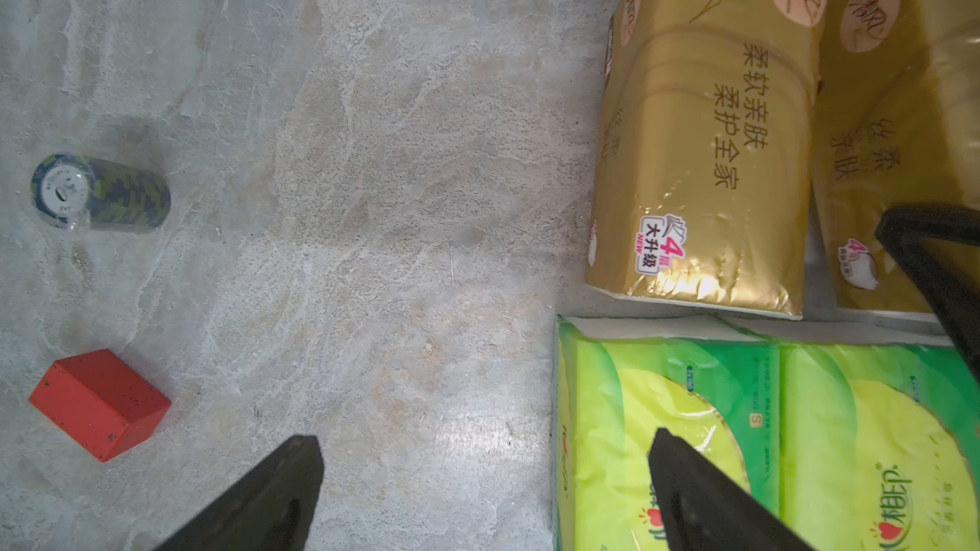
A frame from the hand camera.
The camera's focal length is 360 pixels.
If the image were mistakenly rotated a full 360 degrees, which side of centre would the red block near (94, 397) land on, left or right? left
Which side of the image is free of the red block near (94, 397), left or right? right
